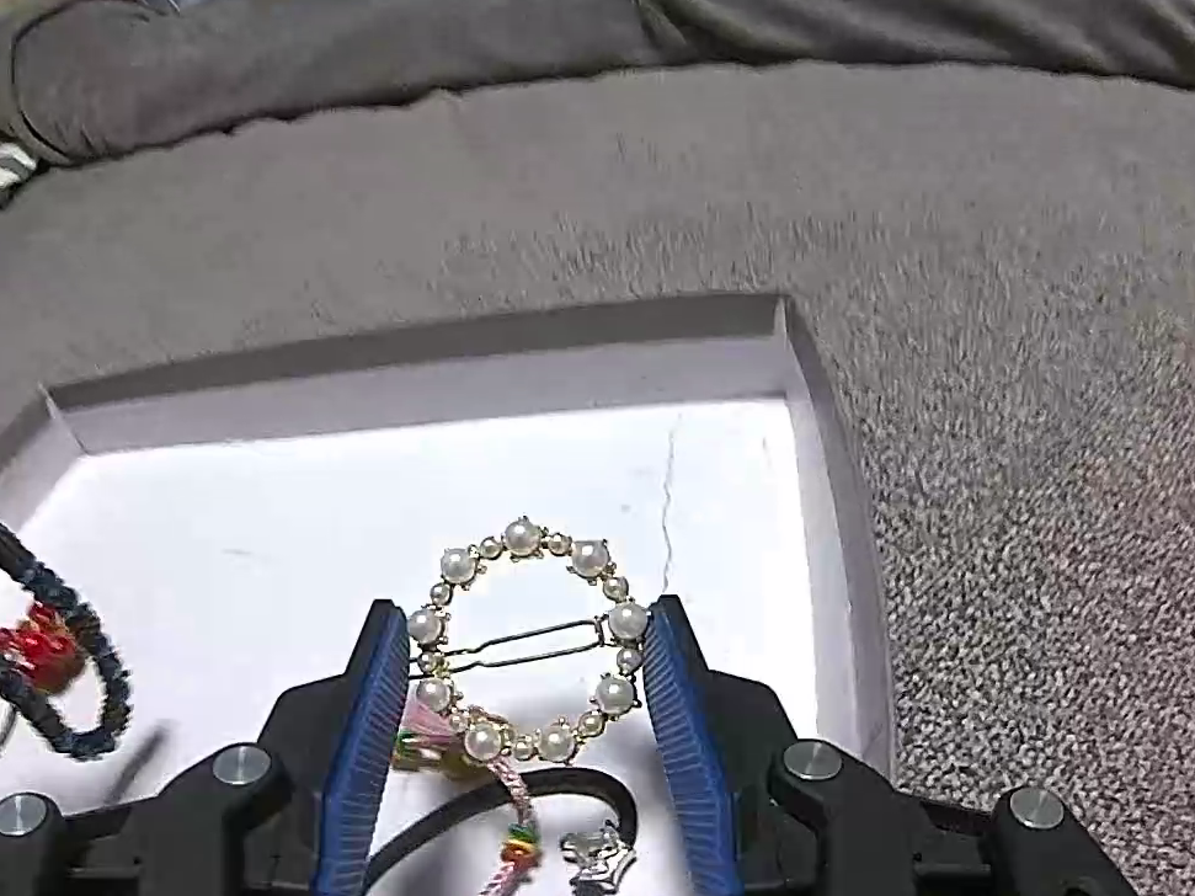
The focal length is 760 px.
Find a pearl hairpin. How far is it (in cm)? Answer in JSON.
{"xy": [483, 734], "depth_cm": 11.9}
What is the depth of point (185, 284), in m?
0.424
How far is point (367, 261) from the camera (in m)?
0.372
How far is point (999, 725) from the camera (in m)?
0.121
